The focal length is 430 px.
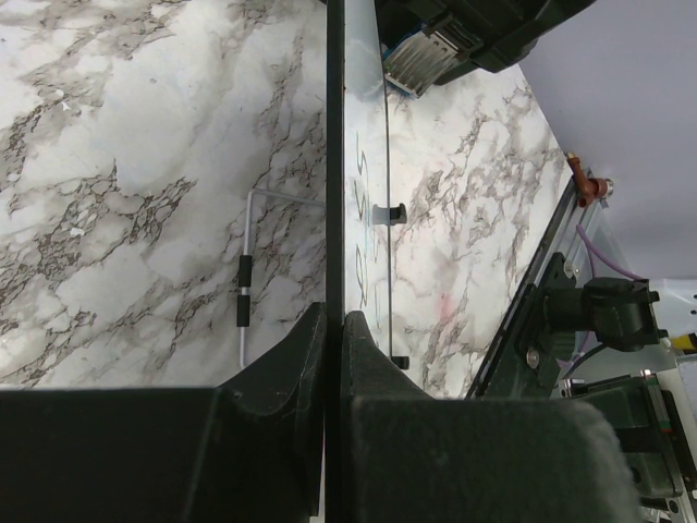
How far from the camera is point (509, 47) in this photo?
1.389 feet

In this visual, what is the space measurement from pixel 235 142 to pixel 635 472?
0.356m

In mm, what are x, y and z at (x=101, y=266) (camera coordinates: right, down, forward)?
(-172, 0, 291)

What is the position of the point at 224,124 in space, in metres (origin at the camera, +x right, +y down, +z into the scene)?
(-0.106, -0.119, 0.357)

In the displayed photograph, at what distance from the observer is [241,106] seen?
0.368 metres

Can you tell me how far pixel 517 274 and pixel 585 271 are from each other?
20.8 centimetres

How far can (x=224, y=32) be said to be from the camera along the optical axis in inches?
14.42

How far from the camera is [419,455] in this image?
31 millimetres

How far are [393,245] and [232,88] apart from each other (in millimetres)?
220

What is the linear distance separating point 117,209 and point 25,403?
305 mm

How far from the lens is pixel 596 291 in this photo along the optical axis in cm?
54.7

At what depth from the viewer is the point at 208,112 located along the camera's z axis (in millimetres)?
349

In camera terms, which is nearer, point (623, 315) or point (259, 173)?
point (259, 173)

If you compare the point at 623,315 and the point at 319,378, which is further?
the point at 623,315

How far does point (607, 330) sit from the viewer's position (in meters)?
0.536

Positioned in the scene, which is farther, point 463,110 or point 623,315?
point 463,110

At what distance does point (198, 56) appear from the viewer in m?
0.349
